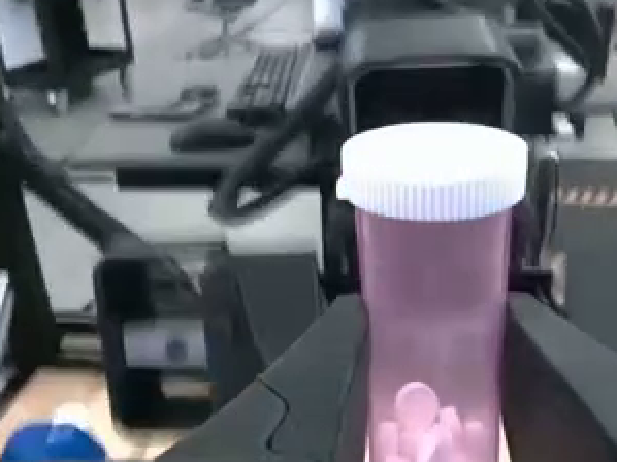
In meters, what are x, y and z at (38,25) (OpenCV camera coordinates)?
(-1.480, -1.134, 3.791)

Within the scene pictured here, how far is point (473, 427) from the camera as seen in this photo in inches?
3.84

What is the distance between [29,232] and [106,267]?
46.7 cm

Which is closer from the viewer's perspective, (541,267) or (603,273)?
(603,273)

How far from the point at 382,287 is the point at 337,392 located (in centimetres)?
2.2

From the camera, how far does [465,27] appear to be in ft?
0.62

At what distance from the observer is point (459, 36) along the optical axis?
0.18 meters

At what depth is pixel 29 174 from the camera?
572mm

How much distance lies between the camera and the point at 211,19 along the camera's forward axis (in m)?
3.89

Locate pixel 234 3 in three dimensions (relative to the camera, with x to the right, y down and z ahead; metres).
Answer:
(-0.419, -1.315, 3.887)

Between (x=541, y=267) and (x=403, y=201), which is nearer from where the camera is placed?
(x=403, y=201)

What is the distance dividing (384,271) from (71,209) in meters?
0.53

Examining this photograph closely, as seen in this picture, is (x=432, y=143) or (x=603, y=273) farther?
(x=603, y=273)

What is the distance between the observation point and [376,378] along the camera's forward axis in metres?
0.10

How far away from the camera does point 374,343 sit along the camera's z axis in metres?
0.10

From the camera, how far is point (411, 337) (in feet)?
0.30

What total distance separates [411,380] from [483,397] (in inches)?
0.45

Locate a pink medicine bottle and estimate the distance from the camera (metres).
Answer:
[430, 333], 0.092 metres
